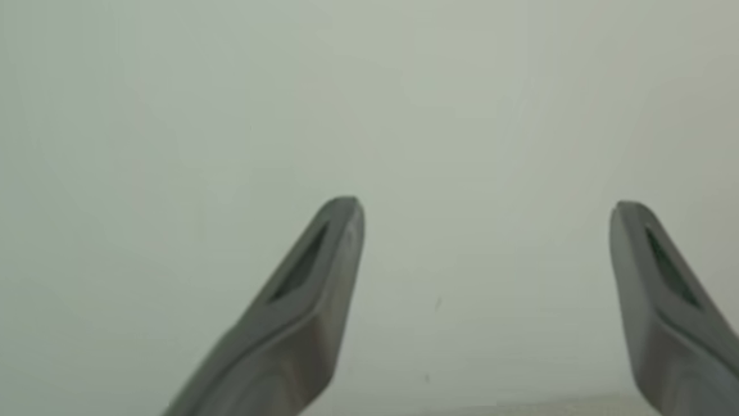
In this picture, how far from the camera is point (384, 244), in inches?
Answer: 29.7
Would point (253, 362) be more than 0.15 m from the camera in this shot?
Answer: no
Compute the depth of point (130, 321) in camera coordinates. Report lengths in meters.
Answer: 0.848
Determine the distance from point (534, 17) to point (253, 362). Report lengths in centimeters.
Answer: 64.3
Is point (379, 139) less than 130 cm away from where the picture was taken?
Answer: yes
